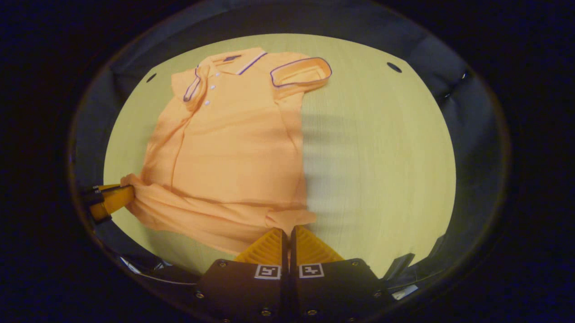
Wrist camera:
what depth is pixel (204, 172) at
about 0.178 m

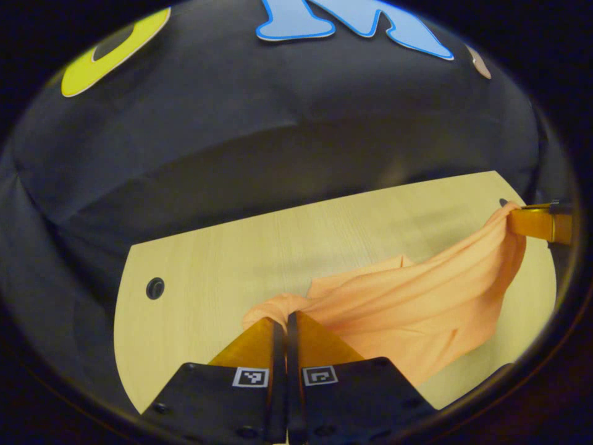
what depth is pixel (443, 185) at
about 0.476 m

